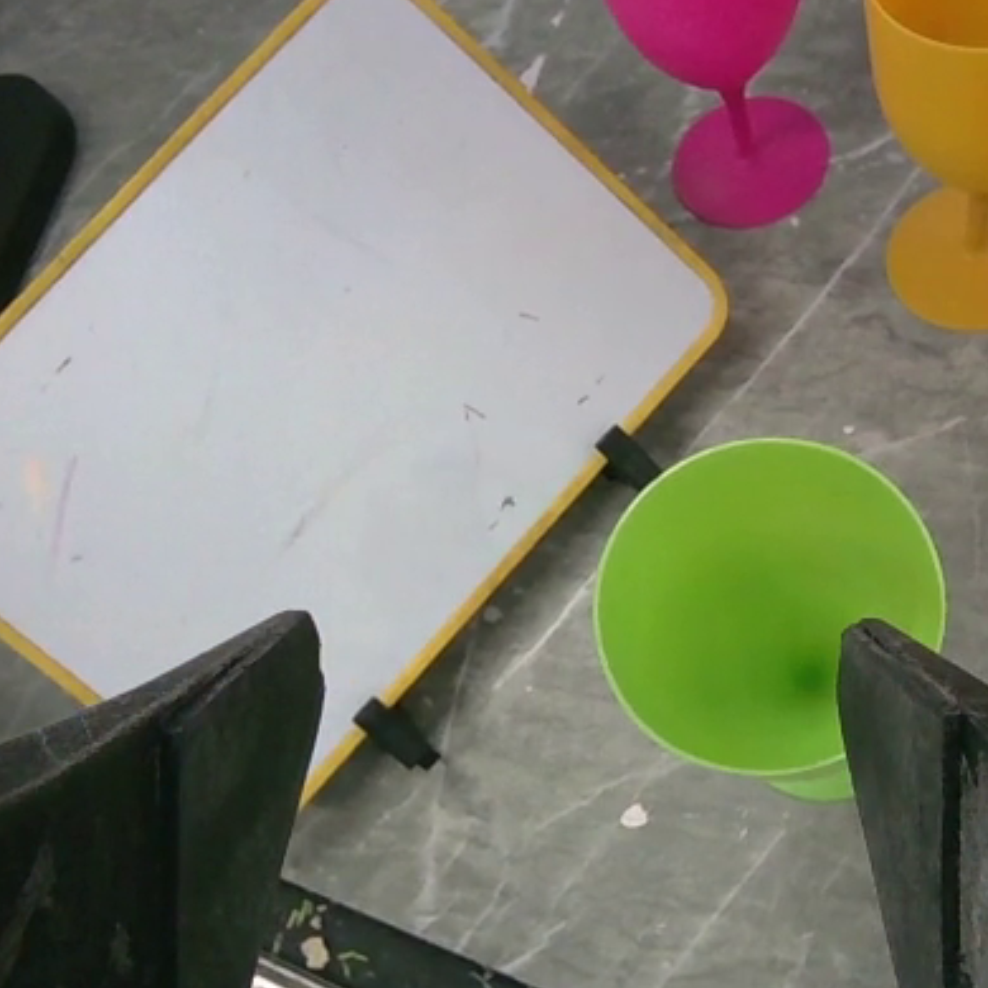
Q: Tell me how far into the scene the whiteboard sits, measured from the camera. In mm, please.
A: 396
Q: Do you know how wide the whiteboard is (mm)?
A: 209
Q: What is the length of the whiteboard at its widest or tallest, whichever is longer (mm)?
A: 295
